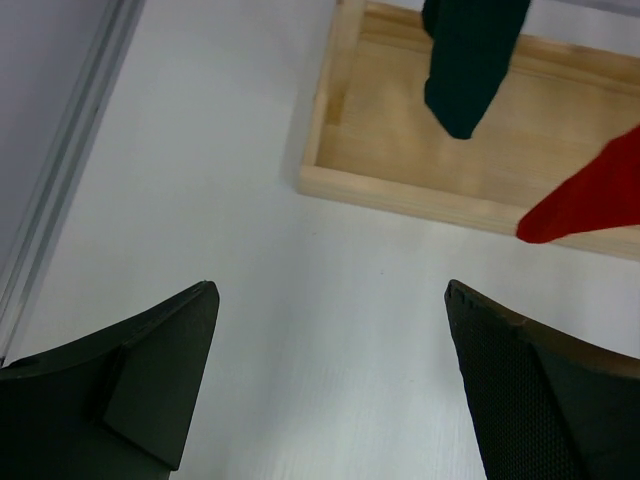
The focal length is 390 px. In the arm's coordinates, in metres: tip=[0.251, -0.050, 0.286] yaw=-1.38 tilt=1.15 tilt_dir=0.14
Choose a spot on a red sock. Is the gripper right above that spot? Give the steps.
Red sock: pixel (598, 199)
Where the gripper would land: (306, 330)
Gap right in the image ≈ 0.173 m
Gap up in the image ≈ 0.067 m
Image right, in the arm's axes = (cos(yaw), sin(yaw)) = (cos(-1.38), sin(-1.38)) = (0.190, -0.982)
Image up, in the arm's axes = (-sin(yaw), cos(yaw)) = (0.982, 0.190)
Move = gap right · image right + gap up · image up = 0.173 · (0.190, -0.982) + 0.067 · (0.982, 0.190) = (0.099, -0.157) m
Target = tip + move = (0.251, -0.050) + (0.099, -0.157) = (0.350, -0.207) m
Distance to move = √(0.099² + (-0.157)²) = 0.186 m
Lined up (within 0.02 m)? 0.186 ≥ 0.02, so no
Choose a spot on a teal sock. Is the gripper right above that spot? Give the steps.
Teal sock: pixel (474, 34)
Where the gripper would land: (306, 330)
Gap right in the image ≈ 0.111 m
Gap up in the image ≈ 0.194 m
Image right, in the arm's axes = (cos(yaw), sin(yaw)) = (cos(-1.38), sin(-1.38)) = (0.190, -0.982)
Image up, in the arm's axes = (-sin(yaw), cos(yaw)) = (0.982, 0.190)
Move = gap right · image right + gap up · image up = 0.111 · (0.190, -0.982) + 0.194 · (0.982, 0.190) = (0.212, -0.072) m
Target = tip + move = (0.251, -0.050) + (0.212, -0.072) = (0.463, -0.122) m
Distance to move = √(0.212² + (-0.072)²) = 0.224 m
Lined up (within 0.02 m)? 0.224 ≥ 0.02, so no
